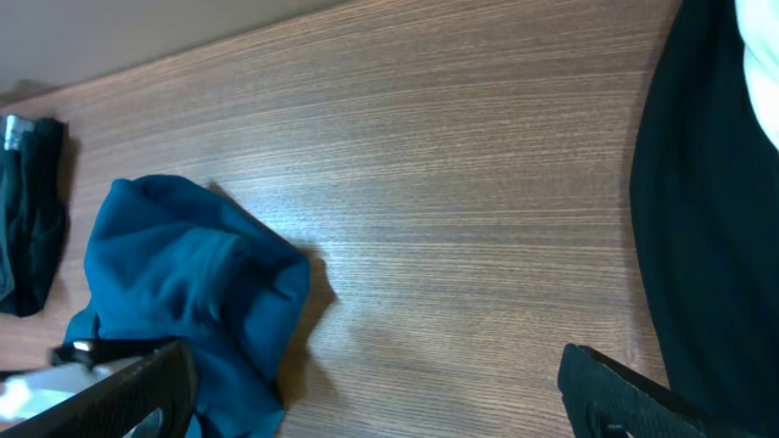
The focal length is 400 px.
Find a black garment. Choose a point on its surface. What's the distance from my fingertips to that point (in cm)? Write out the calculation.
Where the fingertips would meet: at (384, 362), depth: about 9.5 cm
Black garment: at (33, 212), depth: about 48.8 cm
Ahead = object depth - fingertip depth = 48.8 - 9.5 = 39.3 cm
Right of the fingertips: about -44.0 cm
Down from the fingertips: about -4.2 cm
Total distance = sqrt(ahead^2 + right^2 + down^2) = sqrt(39.3^2 + (-44.0)^2 + (-4.2)^2) = 59.1 cm
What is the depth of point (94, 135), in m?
0.508
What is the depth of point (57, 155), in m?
0.524
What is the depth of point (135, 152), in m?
0.471
